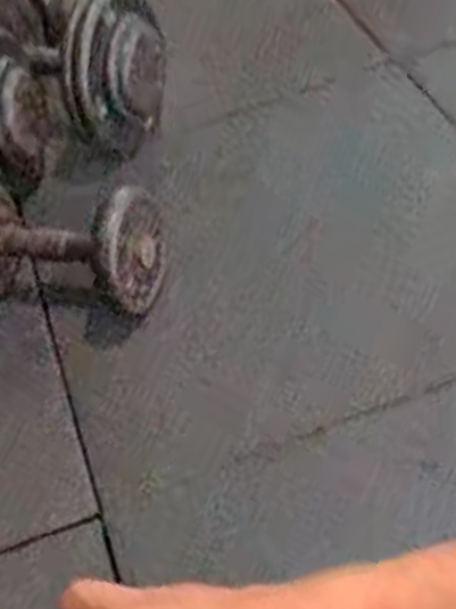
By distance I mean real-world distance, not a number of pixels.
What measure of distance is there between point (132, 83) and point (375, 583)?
30.00 inches

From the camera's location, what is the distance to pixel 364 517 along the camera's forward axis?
0.750 meters

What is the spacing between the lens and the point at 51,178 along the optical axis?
3.303 feet

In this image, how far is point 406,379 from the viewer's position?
76.1cm

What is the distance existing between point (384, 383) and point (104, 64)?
0.470 metres

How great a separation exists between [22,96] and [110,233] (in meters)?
0.246

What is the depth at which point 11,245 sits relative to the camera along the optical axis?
89.9 cm

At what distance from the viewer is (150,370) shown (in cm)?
84.0

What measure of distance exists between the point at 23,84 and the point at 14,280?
218 mm

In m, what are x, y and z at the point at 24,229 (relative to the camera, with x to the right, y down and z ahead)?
(-0.199, -0.071, 0.905)

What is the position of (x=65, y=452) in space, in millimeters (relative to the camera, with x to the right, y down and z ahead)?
(-149, 138, 821)

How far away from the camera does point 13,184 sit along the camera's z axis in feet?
3.275

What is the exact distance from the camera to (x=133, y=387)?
841mm

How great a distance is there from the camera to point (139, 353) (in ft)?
2.758

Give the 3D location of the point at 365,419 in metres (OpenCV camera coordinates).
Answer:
(0.120, 0.101, 0.758)

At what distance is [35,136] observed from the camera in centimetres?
99.3

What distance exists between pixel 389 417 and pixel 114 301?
0.274 m
